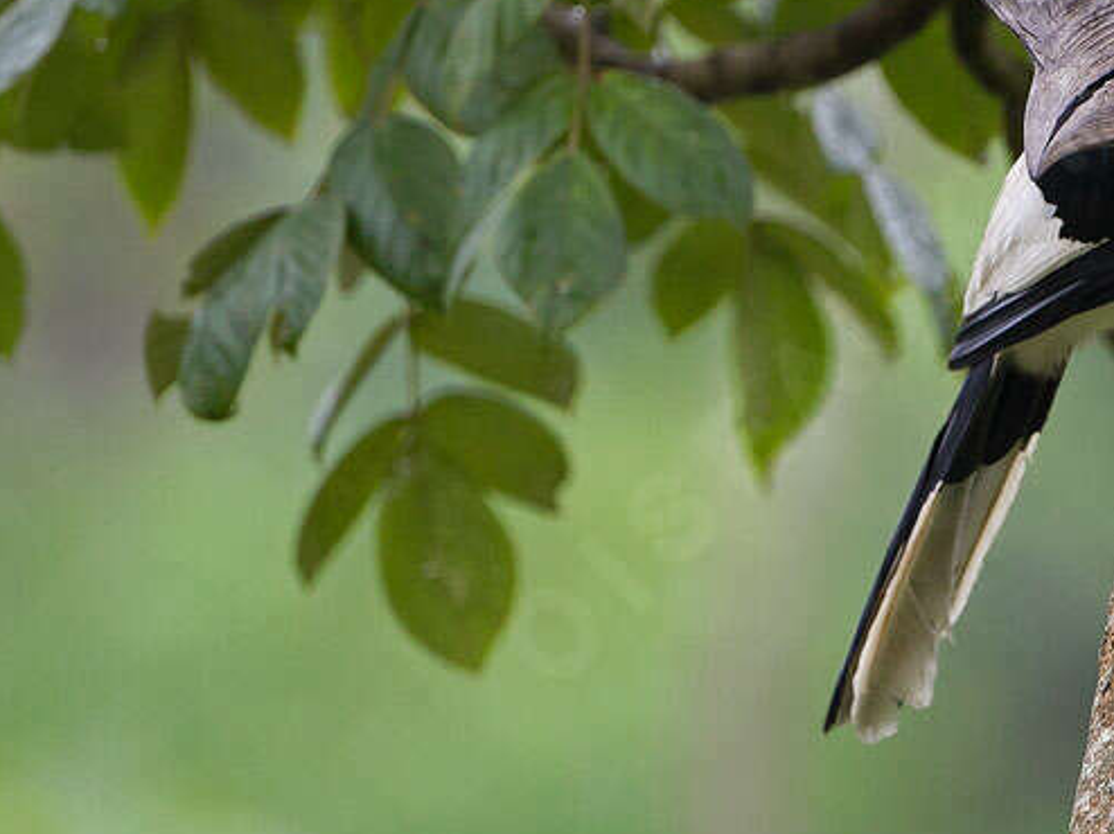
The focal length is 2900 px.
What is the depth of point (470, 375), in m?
1.390
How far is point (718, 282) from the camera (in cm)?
145.0
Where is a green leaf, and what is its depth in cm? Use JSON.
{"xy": [776, 350], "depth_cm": 143.4}
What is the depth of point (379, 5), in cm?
154.1
